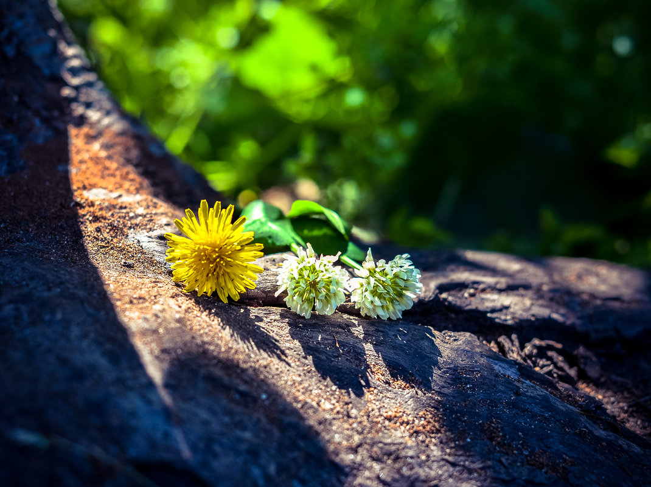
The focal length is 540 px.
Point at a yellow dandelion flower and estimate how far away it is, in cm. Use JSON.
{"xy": [214, 253], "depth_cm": 17.3}
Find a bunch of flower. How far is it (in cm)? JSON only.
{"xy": [299, 272], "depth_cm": 17.3}
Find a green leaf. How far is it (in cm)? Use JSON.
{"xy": [321, 210], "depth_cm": 20.3}
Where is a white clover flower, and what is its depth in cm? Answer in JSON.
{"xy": [313, 283], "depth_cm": 17.4}
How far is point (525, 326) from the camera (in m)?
0.211
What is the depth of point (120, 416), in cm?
12.7
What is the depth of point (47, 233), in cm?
18.4
